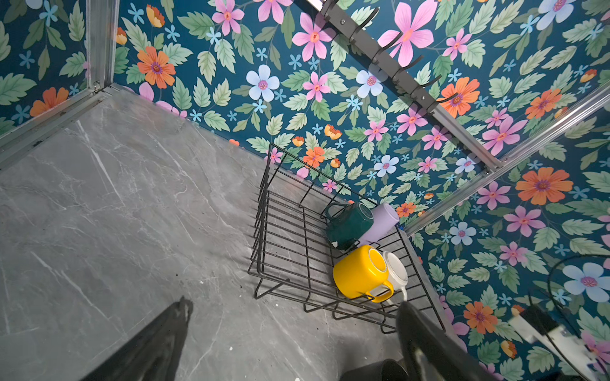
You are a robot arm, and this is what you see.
What distance lies between the yellow mug and the tips of the gripper?

Approximately 38.2 cm.

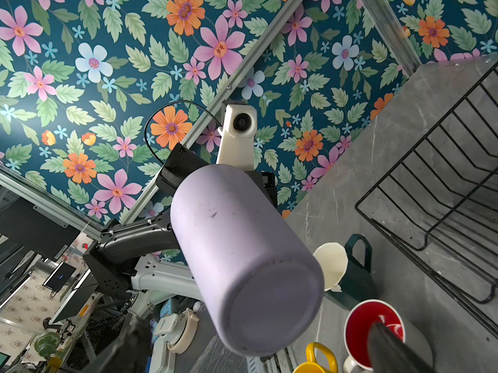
What distance lies between the lilac tumbler and the tips of the gripper?

Approximately 2.4 cm.

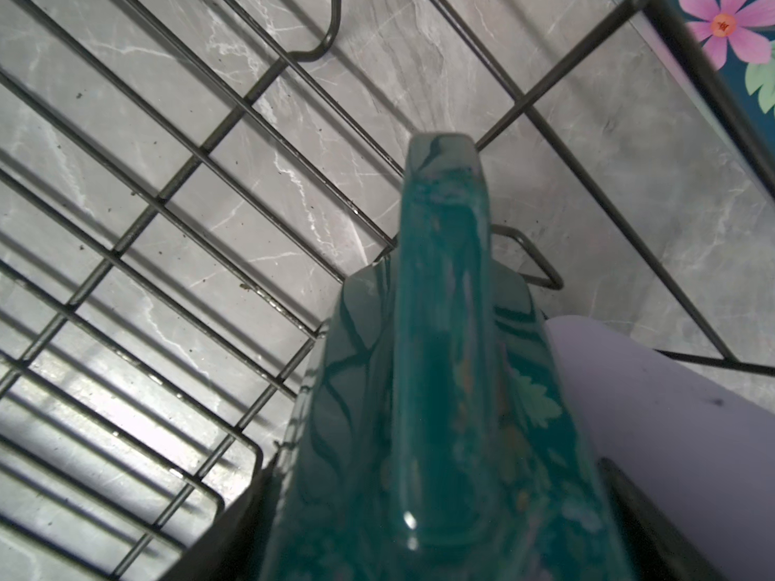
What distance lies between the dish rack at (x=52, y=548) and the tips of the gripper?

Approximately 19.7 cm.

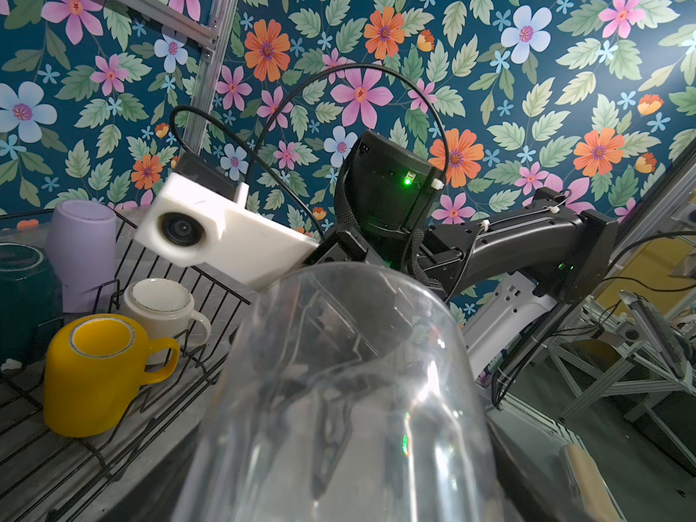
What distance lies between the white mug at (x=157, y=301) and the tips of the gripper?

Approximately 37.8 cm.

